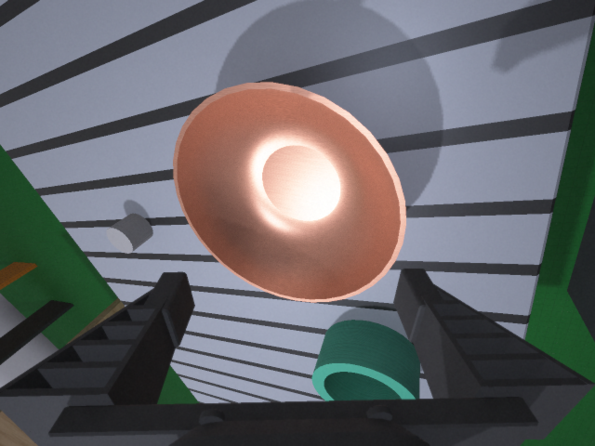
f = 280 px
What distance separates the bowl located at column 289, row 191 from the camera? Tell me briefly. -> From the lens, the bowl located at column 289, row 191 is about 0.224 metres away.
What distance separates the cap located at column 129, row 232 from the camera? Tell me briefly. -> From the lens, the cap located at column 129, row 232 is about 0.298 metres away.
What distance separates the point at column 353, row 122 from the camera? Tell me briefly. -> From the lens, the point at column 353, row 122 is about 0.135 metres away.
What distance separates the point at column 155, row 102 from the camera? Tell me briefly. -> From the lens, the point at column 155, row 102 is about 0.227 metres away.
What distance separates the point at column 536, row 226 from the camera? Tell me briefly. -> From the lens, the point at column 536, row 226 is about 0.179 metres away.
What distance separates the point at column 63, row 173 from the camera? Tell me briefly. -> From the lens, the point at column 63, row 173 is about 0.322 metres away.
